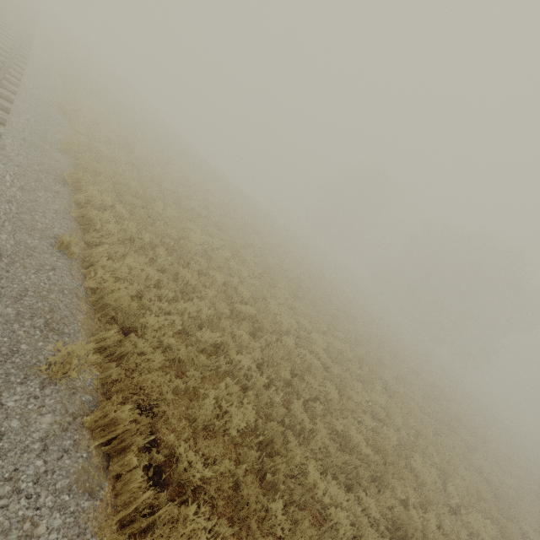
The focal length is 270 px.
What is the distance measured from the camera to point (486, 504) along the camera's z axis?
9.91m

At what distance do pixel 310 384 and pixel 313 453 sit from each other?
7.42 feet

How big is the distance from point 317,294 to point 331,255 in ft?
105

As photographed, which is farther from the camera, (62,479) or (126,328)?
(126,328)

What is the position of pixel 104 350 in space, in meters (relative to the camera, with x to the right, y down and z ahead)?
(-2.77, 1.35, 4.51)

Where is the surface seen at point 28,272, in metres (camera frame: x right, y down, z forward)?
(-3.88, 0.03, 4.33)

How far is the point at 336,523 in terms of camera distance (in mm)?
5137

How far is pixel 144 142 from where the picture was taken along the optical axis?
1828 cm

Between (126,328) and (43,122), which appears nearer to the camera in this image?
(126,328)

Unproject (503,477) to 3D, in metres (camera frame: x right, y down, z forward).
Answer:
(11.72, 10.45, 13.56)

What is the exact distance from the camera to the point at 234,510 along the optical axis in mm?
4035

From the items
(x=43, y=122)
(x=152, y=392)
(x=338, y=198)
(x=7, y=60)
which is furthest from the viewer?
(x=338, y=198)

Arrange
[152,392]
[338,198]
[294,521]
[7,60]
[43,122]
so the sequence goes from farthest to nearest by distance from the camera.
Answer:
[338,198]
[7,60]
[43,122]
[294,521]
[152,392]

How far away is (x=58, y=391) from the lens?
10.9 ft

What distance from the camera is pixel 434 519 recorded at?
21.8ft

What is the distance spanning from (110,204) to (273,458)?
309 inches

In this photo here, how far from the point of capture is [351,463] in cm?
598

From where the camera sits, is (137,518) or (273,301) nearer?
(137,518)
